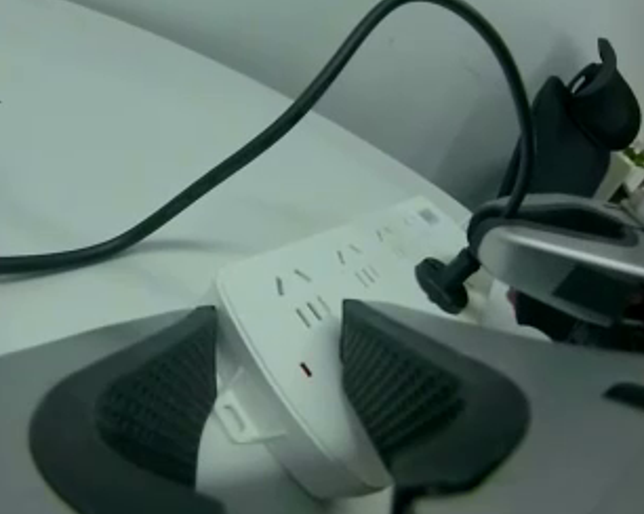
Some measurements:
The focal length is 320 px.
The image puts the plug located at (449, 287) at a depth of 15.1 centimetres.
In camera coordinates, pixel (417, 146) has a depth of 60.4 centimetres.
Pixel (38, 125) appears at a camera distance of 13.3 centimetres.
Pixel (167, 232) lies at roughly 15.4 centimetres from the camera.
